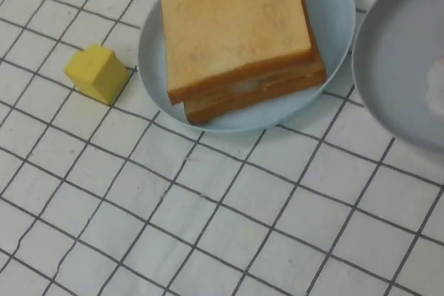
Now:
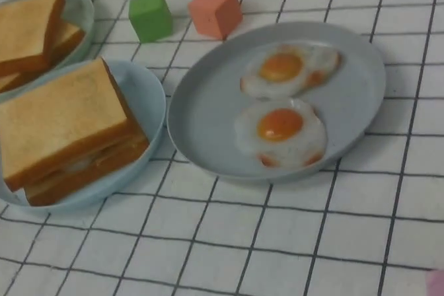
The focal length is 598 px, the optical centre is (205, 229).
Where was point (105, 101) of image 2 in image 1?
[287, 13]
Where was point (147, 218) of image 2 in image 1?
[308, 166]
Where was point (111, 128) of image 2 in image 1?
[291, 55]
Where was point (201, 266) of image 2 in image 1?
[359, 239]
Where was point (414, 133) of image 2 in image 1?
out of view
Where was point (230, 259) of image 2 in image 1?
[392, 241]
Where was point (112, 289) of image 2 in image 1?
[261, 239]
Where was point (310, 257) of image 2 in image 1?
out of view
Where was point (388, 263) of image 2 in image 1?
out of view
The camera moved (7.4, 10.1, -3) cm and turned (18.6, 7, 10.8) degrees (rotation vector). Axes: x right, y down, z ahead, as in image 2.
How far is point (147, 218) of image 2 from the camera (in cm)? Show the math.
In image 1: (308, 166)
Lens distortion: small
Without the rotation = (308, 166) rotated by (-18.6, -7, -10.8) degrees = (240, 350)
Disparity in y = 350 − 218 = 132 px
Pixels from centre = 350 − 229 = 121 px
Depth = (focal length × move down − pixels from centre × move ahead) ÷ disparity = (598 × 10.1 − 121 × (-3)) ÷ 132 = (6039.8 − (-363)) ÷ 132 = 6402.8 ÷ 132 = 48.5 cm
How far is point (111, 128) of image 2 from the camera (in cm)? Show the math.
In image 1: (291, 55)
Lens distortion: small
Without the rotation = (291, 55) rotated by (-18.6, -7, -10.8) degrees = (201, 248)
Disparity in y = 248 − 128 = 120 px
Pixels from centre = 248 − 229 = 19 px
Depth = (focal length × move down − pixels from centre × move ahead) ÷ disparity = (598 × 10.1 − 19 × (-3)) ÷ 120 = (6039.8 − (-57)) ÷ 120 = 6096.8 ÷ 120 = 50.8 cm
